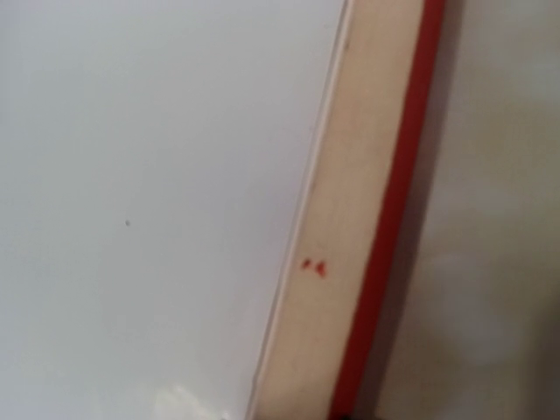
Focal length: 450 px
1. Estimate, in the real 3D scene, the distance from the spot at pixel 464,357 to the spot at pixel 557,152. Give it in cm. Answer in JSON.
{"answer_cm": 4.8}
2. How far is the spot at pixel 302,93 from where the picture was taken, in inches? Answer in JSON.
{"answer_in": 4.5}
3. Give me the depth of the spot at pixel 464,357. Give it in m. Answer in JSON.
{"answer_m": 0.089}
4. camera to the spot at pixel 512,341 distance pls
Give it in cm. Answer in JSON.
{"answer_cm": 8.5}
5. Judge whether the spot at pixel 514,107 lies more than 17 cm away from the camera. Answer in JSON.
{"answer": false}
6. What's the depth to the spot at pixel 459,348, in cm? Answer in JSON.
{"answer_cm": 9.0}
